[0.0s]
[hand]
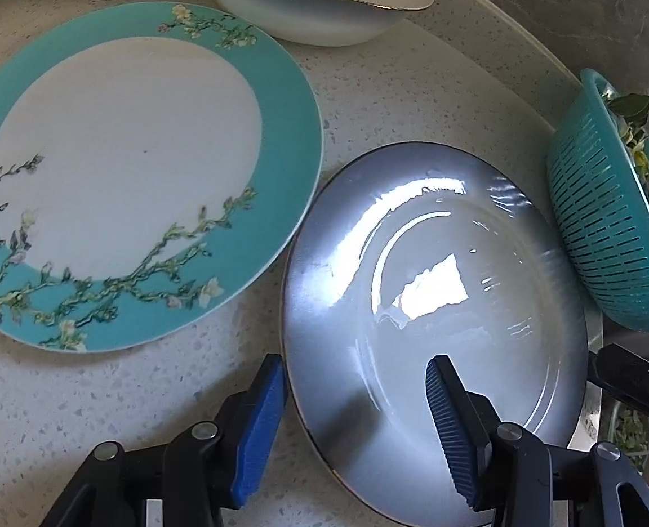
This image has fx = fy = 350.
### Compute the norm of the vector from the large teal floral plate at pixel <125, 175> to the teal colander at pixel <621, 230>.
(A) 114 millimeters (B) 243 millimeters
(B)

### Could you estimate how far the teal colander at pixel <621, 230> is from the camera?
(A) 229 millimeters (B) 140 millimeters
(B)

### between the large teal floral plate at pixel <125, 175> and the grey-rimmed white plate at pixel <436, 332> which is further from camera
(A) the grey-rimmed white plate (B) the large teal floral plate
(A)

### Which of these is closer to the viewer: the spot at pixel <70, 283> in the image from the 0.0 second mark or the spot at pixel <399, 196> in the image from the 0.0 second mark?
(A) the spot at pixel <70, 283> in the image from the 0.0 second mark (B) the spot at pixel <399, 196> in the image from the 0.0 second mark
(A)

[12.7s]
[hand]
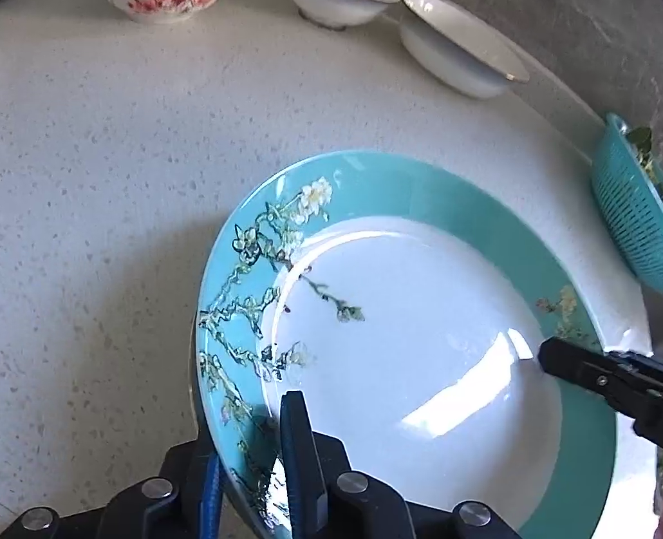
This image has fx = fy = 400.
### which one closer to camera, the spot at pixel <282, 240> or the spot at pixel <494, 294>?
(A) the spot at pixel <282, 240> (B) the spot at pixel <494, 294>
(A)

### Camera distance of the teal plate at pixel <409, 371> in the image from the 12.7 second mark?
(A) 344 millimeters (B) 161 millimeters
(B)

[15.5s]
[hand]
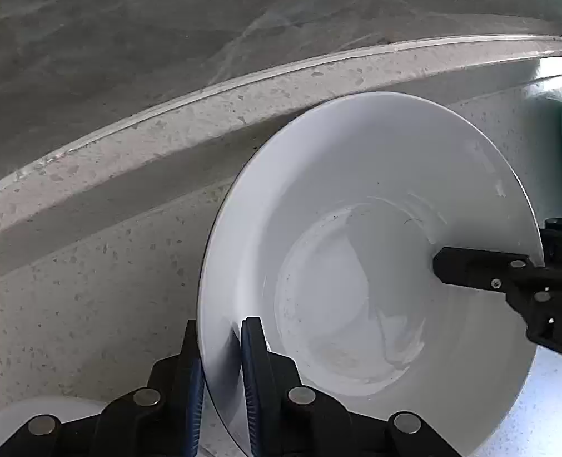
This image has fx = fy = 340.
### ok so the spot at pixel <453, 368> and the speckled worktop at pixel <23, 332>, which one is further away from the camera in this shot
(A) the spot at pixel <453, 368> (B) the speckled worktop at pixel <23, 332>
(A)

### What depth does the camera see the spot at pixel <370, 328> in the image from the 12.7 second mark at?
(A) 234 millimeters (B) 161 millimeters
(B)

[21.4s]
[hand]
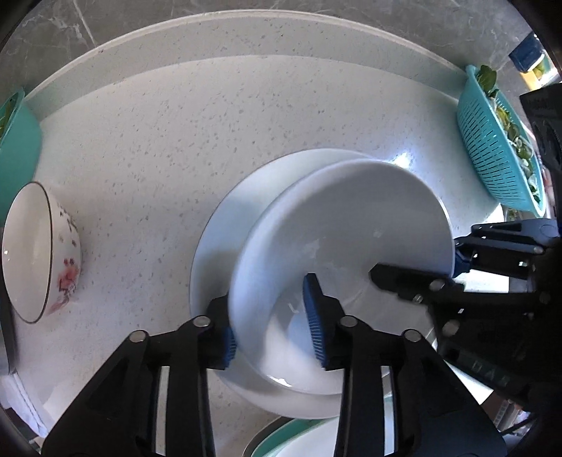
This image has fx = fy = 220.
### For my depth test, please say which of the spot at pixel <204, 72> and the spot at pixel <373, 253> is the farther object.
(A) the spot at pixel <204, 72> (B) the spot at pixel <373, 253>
(A)

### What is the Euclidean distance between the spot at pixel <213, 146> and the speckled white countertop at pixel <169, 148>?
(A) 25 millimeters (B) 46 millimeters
(B)

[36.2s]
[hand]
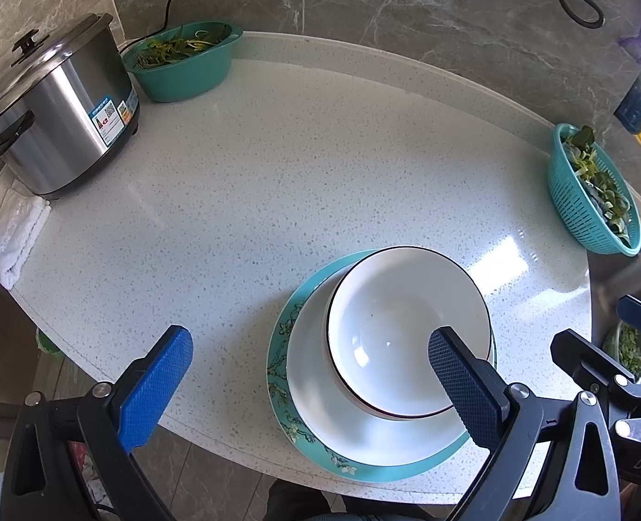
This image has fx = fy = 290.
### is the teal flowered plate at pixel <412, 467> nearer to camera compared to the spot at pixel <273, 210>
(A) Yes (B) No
(A)

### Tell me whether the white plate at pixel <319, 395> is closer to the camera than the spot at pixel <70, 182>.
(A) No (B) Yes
(B)

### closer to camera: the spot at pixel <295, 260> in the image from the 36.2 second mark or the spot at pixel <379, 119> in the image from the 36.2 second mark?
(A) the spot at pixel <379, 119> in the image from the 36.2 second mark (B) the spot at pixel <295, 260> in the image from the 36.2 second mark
(B)

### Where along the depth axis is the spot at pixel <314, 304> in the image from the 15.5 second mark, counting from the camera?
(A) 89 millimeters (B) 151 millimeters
(B)

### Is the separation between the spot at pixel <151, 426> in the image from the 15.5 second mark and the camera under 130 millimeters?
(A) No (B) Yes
(B)

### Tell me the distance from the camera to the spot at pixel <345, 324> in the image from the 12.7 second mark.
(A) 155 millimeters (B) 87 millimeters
(A)

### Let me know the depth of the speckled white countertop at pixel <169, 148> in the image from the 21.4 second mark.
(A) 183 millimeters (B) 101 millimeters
(A)

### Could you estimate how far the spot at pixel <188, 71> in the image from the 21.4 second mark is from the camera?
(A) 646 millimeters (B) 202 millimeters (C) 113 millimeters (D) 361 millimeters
(B)

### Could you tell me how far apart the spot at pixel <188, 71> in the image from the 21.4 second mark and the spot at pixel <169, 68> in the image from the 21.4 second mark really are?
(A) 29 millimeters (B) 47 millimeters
(A)

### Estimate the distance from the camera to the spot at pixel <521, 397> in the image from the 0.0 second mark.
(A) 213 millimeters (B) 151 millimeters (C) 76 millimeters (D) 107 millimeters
(B)

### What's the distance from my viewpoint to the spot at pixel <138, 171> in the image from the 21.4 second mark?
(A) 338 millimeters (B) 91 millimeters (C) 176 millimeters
(C)

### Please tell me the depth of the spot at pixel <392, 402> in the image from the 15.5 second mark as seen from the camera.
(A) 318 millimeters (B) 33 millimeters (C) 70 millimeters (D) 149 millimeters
(D)

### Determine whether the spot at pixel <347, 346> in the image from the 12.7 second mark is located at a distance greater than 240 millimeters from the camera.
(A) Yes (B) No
(B)

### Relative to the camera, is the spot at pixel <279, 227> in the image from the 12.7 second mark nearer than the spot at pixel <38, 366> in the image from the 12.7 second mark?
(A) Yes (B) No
(B)

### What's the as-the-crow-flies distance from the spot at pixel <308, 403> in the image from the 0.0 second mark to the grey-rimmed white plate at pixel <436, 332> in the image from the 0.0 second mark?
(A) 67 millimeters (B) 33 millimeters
(A)

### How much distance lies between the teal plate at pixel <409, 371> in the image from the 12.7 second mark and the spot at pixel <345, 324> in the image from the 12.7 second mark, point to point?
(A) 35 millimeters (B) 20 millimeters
(A)

